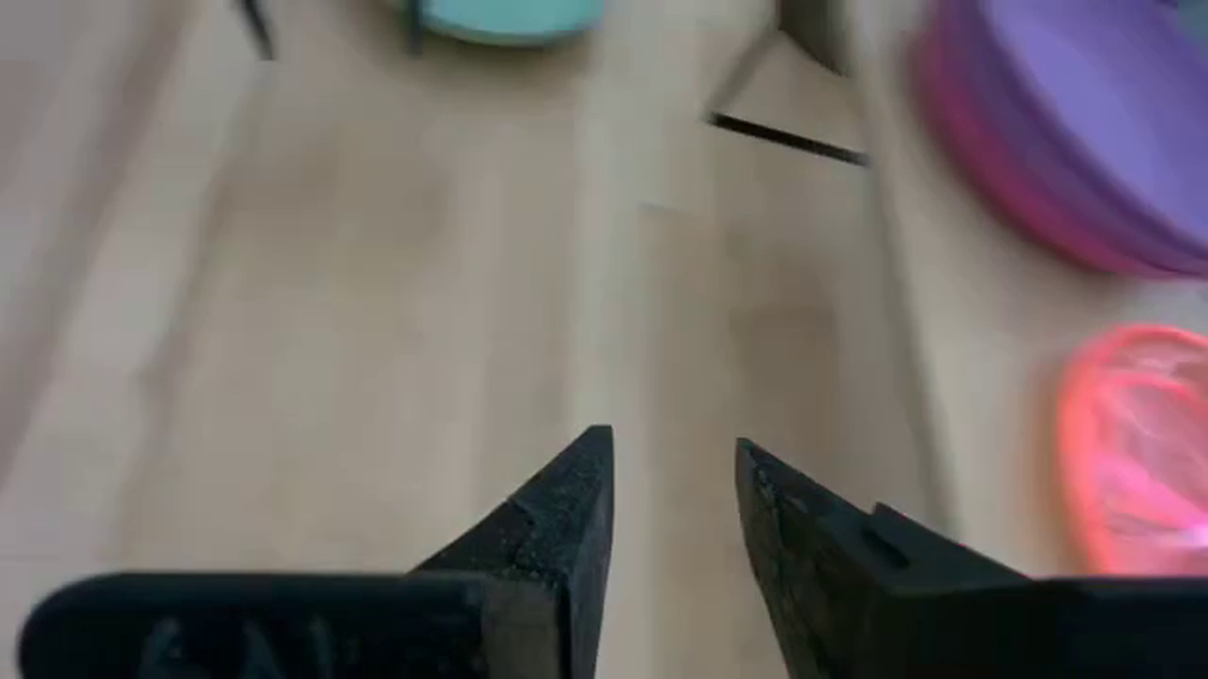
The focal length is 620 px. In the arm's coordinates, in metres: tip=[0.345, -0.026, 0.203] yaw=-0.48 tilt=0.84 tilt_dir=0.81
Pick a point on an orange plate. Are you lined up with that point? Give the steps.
Orange plate: at (1142, 444)
Where the gripper would land, going straight down: (500, 560)
Error right in the image ≈ 0.217 m
Error up in the image ≈ 0.034 m
Image right, in the arm's axes = (cos(yaw), sin(yaw)) = (cos(-0.48), sin(-0.48)) = (0.887, -0.462)
Image up, in the arm's axes = (-sin(yaw), cos(yaw)) = (0.462, 0.887)
Move = error right * image right + error up * image up = 0.217 * (0.887, -0.462) + 0.034 * (0.462, 0.887) = (0.208, -0.070) m
Target = tip + move = (0.345, -0.026) + (0.208, -0.070) = (0.553, -0.096) m
Distance to move = sqrt(0.208^2 + (-0.070)^2) = 0.219 m
Lined up (within 0.02 m)? 0.219 >= 0.02, so no
